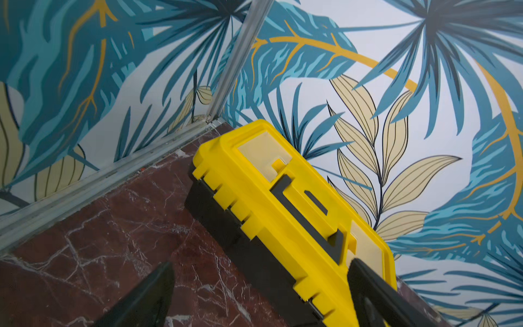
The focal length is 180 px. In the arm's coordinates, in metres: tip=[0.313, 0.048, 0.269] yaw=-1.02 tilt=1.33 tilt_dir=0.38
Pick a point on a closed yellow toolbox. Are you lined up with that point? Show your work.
Closed yellow toolbox: at (282, 212)
Where the gripper would land if lowered vertically: below the image
Offset right in the image: about 0.082 m
Offset up in the image: about 0.096 m
Image right, in the arm's axes = (cos(yaw), sin(yaw)) = (cos(-1.02), sin(-1.02)) = (0.523, -0.852)
Image up, in the arm's axes = (-sin(yaw), cos(yaw)) = (0.852, 0.523)
Move = offset right * image right + offset up * image up = 0.082 * (0.523, -0.852) + 0.096 * (0.852, 0.523) = (0.125, -0.020) m
Goal = tip + move = (0.313, 0.048) + (0.125, -0.020) = (0.438, 0.028) m
Length of the move = sqrt(0.125^2 + (-0.020)^2) = 0.127 m
Lined up (within 0.02 m)? 0.127 >= 0.02, so no
